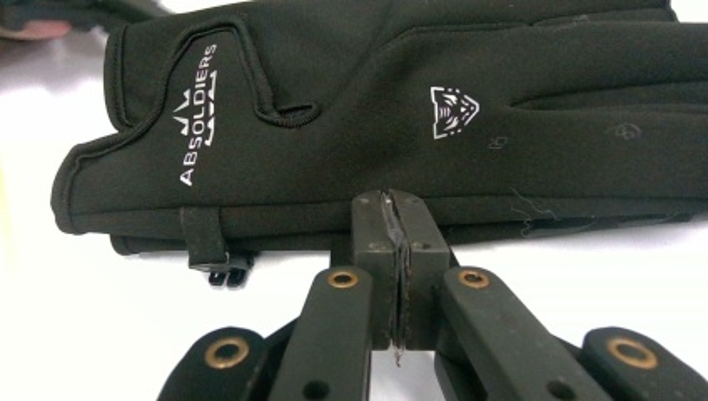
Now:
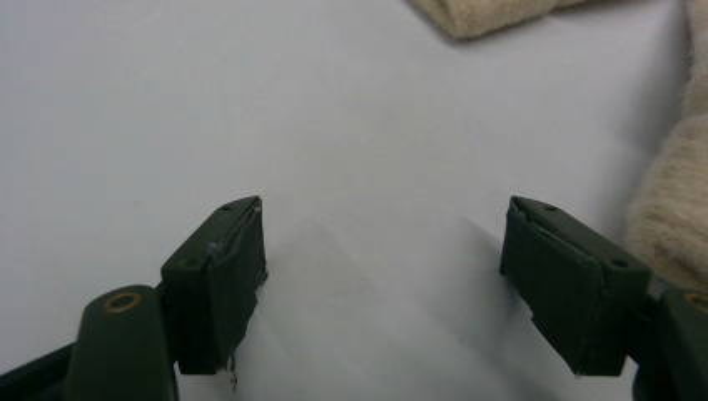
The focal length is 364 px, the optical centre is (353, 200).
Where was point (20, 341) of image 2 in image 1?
out of view
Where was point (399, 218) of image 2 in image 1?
out of view
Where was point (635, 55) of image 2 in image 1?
out of view
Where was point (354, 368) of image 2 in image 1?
out of view
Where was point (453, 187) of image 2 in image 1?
out of view
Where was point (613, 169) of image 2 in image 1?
out of view
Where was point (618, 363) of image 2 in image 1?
on the gripper
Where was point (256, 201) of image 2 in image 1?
on the gripper
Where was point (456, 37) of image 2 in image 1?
out of view
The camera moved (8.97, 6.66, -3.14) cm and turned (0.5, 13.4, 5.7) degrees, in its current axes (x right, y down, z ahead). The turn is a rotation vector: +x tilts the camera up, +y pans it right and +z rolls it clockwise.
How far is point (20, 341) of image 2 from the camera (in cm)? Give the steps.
Same point in image 1: out of view, so can't triangulate
Depth by eye ≈ 9.7 cm
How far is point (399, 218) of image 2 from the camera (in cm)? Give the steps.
Same point in image 1: out of view, so can't triangulate
Depth by eye ≈ 11.5 cm
